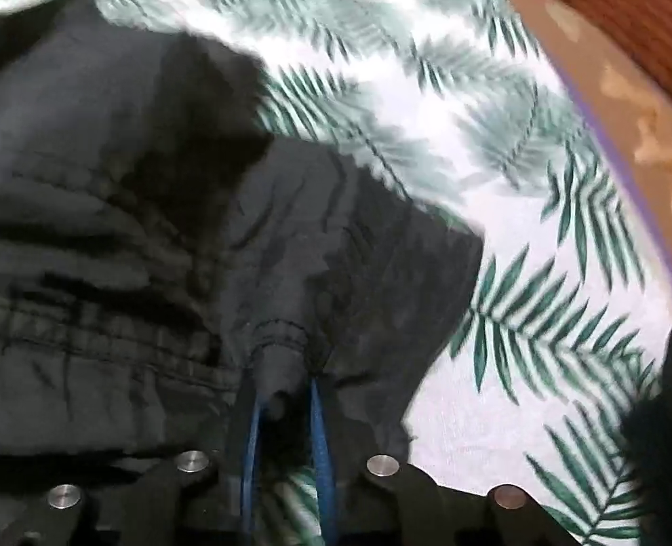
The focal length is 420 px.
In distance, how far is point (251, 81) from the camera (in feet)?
0.753

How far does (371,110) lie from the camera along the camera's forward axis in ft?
0.795

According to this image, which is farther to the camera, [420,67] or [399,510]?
[420,67]

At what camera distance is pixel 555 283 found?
0.188 m

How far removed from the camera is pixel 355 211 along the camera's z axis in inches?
6.67

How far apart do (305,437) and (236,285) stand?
0.061 metres

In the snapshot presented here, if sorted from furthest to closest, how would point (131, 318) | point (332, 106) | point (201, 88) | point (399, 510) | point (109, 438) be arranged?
point (332, 106), point (201, 88), point (131, 318), point (109, 438), point (399, 510)

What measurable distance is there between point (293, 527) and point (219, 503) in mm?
64

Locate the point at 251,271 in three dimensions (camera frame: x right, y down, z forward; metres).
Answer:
(-0.032, -0.001, 0.154)

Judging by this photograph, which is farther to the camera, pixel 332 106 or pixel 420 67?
pixel 420 67

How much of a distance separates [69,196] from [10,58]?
0.207 m

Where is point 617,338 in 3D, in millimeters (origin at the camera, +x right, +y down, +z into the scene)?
(141, 31, 171)

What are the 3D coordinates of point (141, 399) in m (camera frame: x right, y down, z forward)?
(-0.060, 0.040, 0.117)

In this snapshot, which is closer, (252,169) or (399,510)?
(399,510)

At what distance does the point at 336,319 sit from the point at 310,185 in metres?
0.060

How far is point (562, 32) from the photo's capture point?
1.016 feet

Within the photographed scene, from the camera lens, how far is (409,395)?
0.153 m

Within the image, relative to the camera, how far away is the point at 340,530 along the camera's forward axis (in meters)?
0.063

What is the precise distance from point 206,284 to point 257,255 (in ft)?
0.074

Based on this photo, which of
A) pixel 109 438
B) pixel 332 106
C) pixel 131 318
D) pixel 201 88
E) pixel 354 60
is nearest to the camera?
pixel 109 438

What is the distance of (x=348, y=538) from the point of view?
6.3 cm

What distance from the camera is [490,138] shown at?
240 millimetres

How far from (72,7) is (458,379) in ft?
1.240
